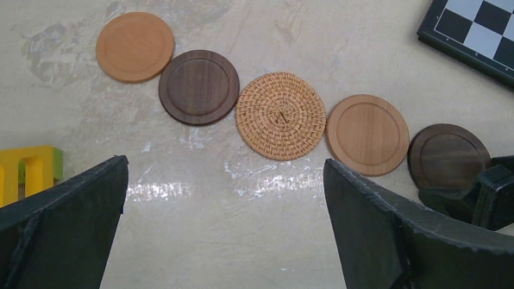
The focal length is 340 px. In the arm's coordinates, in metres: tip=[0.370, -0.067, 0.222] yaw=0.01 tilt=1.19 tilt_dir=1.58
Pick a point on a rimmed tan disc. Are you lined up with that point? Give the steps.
Rimmed tan disc: pixel (135, 45)
Where the gripper would land, going straight down: (233, 203)
Error right in the picture ≈ -0.114 m
Error up in the picture ≈ 0.176 m
Picture right, in the arm's axes = (cos(yaw), sin(yaw)) = (cos(0.01), sin(0.01)) = (1.000, 0.010)
Picture up, in the arm's axes = (-sin(yaw), cos(yaw)) = (-0.010, 1.000)
Move = error right * picture right + error up * picture up = -0.114 * (1.000, 0.010) + 0.176 * (-0.010, 1.000) = (-0.116, 0.175) m
New position = tip + move = (0.370, -0.067) + (-0.116, 0.175) = (0.254, 0.108) m
Distance to move = sqrt((-0.116)^2 + 0.175^2) = 0.210 m
Lined up (within 0.02 m)? 0.210 >= 0.02, so no
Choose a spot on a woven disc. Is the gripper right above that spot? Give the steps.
Woven disc: pixel (281, 114)
Where the gripper would land, going straight down: (233, 203)
Error right in the picture ≈ 0.052 m
Error up in the picture ≈ 0.094 m
Picture right, in the arm's axes = (cos(yaw), sin(yaw)) = (cos(0.01), sin(0.01)) = (1.000, 0.010)
Picture up, in the arm's axes = (-sin(yaw), cos(yaw)) = (-0.010, 1.000)
Move = error right * picture right + error up * picture up = 0.052 * (1.000, 0.010) + 0.094 * (-0.010, 1.000) = (0.051, 0.095) m
New position = tip + move = (0.370, -0.067) + (0.051, 0.095) = (0.421, 0.028) m
Distance to move = sqrt(0.051^2 + 0.095^2) = 0.108 m
Lined up (within 0.02 m)? 0.108 >= 0.02, so no
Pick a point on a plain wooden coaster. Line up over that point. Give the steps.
Plain wooden coaster: pixel (448, 157)
Where the gripper would land, going straight down: (233, 203)
Error right in the picture ≈ 0.228 m
Error up in the picture ≈ 0.047 m
Picture right, in the arm's axes = (cos(yaw), sin(yaw)) = (cos(0.01), sin(0.01)) = (1.000, 0.010)
Picture up, in the arm's axes = (-sin(yaw), cos(yaw)) = (-0.010, 1.000)
Move = error right * picture right + error up * picture up = 0.228 * (1.000, 0.010) + 0.047 * (-0.010, 1.000) = (0.228, 0.049) m
New position = tip + move = (0.370, -0.067) + (0.228, 0.049) = (0.598, -0.018) m
Distance to move = sqrt(0.228^2 + 0.049^2) = 0.233 m
Lined up already (within 0.02 m)? 0.233 >= 0.02, so no
